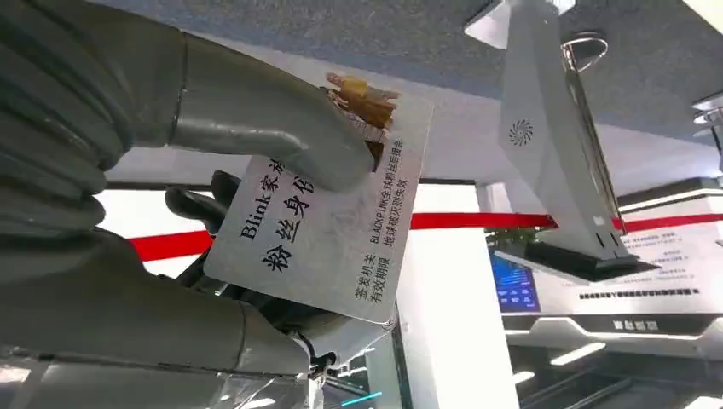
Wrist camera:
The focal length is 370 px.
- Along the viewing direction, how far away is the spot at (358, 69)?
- 175.7 cm, roughly.
